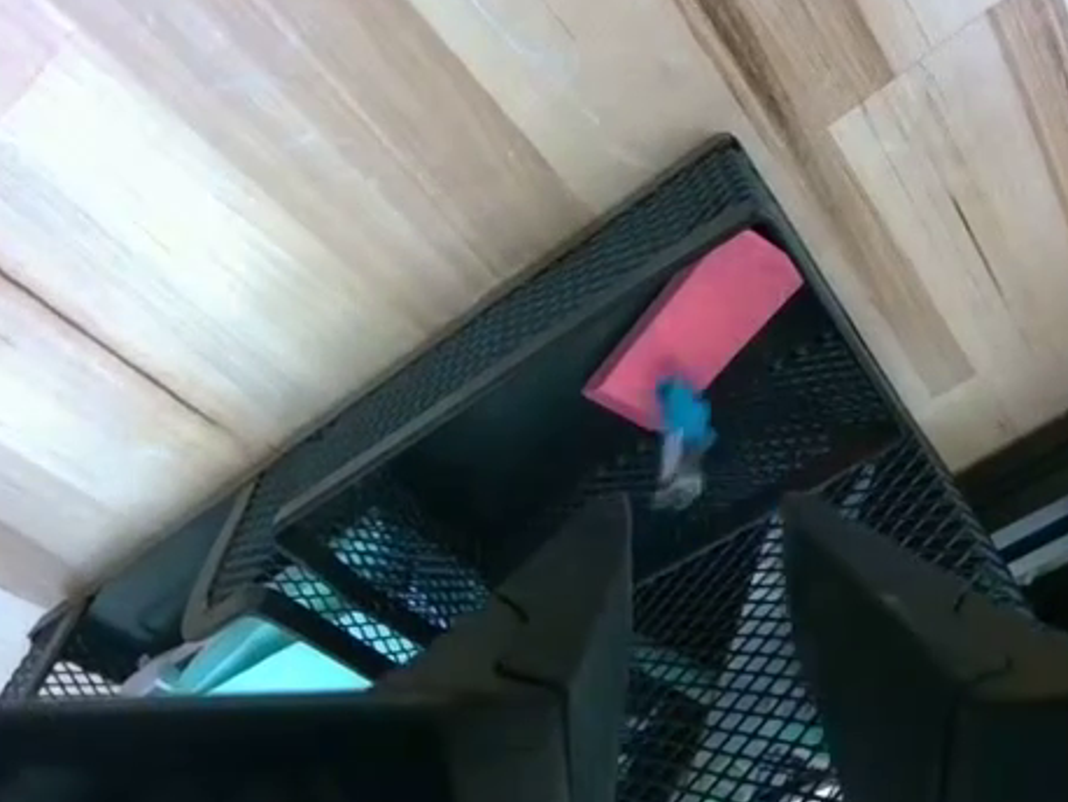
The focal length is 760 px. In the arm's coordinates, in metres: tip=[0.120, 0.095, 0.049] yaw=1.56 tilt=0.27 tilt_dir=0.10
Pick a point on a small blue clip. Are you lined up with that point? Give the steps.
Small blue clip: at (679, 416)
Spot straight below the gripper: (697, 341)
Offset right in the picture ≈ -0.003 m
Offset up in the picture ≈ -0.015 m
Picture right, in the arm's axes = (cos(yaw), sin(yaw)) = (cos(1.56), sin(1.56)) = (0.011, 1.000)
Picture up, in the arm's axes = (-sin(yaw), cos(yaw)) = (-1.000, 0.011)
Move = offset right · picture right + offset up · picture up = -0.003 · (0.011, 1.000) + (-0.015) · (-1.000, 0.011) = (0.015, -0.003) m
New position = tip + move = (0.120, 0.095) + (0.015, -0.003) = (0.135, 0.092) m
Length of the move = √(0.015² + (-0.003)²) = 0.015 m
Lined up (within 0.02 m)? 0.015 < 0.02, so yes
